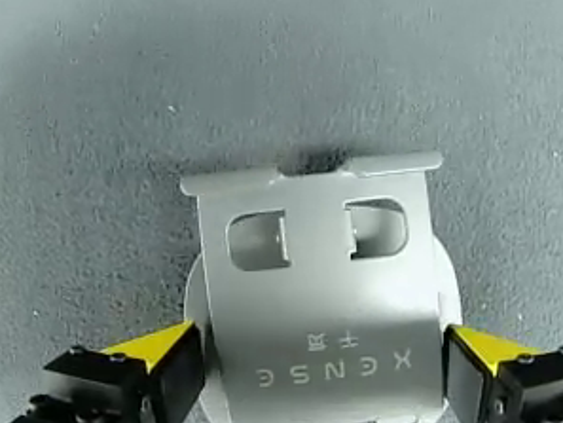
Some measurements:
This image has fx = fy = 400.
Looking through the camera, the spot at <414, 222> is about 3.8 inches away.
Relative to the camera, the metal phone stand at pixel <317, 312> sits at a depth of 3.7 inches.
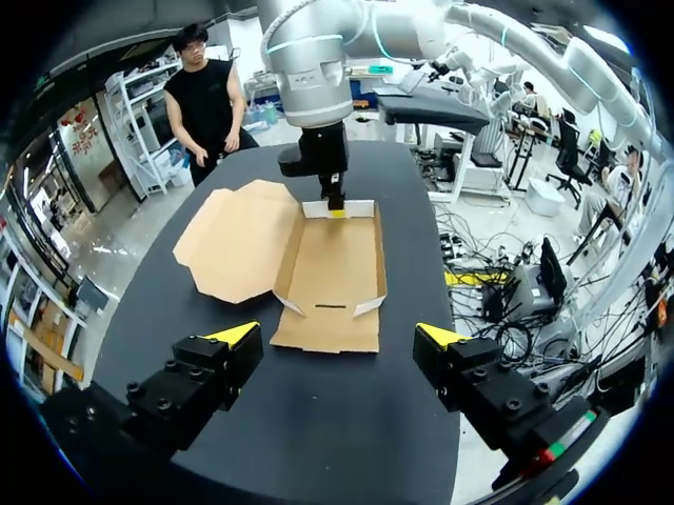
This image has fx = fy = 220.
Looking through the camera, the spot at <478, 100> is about 51.7 inches away.
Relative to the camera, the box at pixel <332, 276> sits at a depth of 13.5 inches.
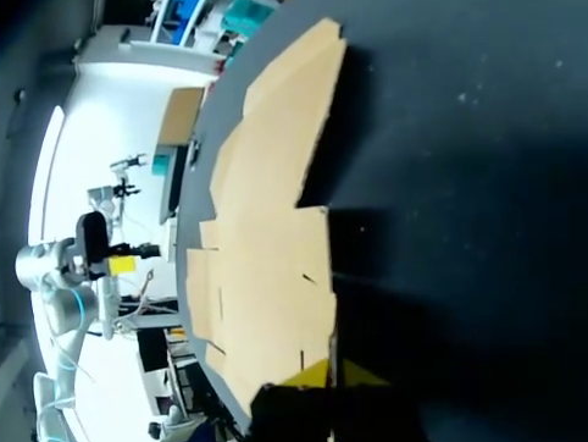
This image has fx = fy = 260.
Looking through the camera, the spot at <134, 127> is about 105.0 inches away.
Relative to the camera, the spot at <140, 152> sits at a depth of 106.8 inches.
